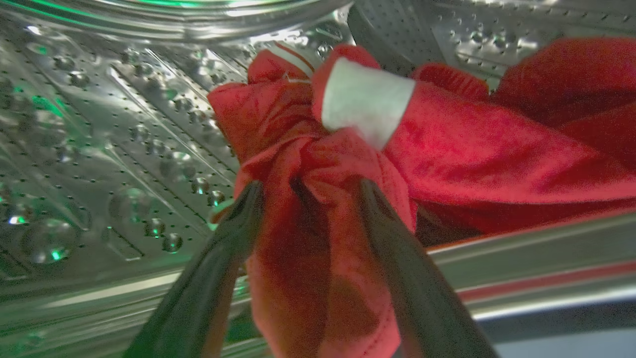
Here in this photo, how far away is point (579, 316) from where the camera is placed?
79 mm

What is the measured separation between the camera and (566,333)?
0.080 m
